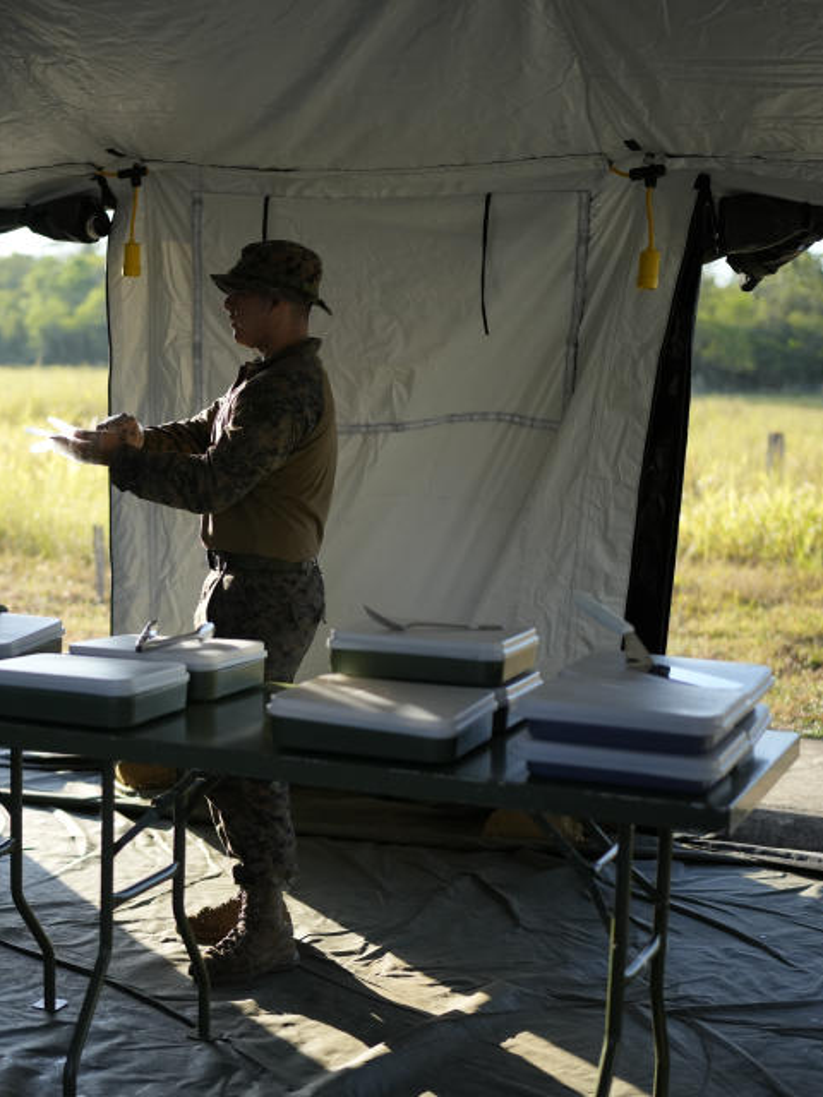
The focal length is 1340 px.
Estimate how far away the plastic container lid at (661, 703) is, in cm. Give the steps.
Endpoints: (525, 695), (754, 710)
Real size ≈ 33.6 cm
Size in pixels = √((754 - 525)² + (710 - 695)²) = 229 px
Depth = focal length × real size / size in pixels = 1340 × 33.6 / 229 = 196.6 cm
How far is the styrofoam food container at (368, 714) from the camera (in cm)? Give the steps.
Endpoints: (266, 707), (494, 730)
Real size ≈ 35.1 cm
Size in pixels = √((494 - 266)² + (730 - 707)²) = 229 px
Depth = focal length × real size / size in pixels = 1340 × 35.1 / 229 = 205.4 cm
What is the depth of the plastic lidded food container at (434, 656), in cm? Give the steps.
Endpoints: (328, 650), (538, 658)
Real size ≈ 36.2 cm
Size in pixels = √((538 - 328)² + (658 - 650)²) = 210 px
Depth = focal length × real size / size in pixels = 1340 × 36.2 / 210 = 231.0 cm
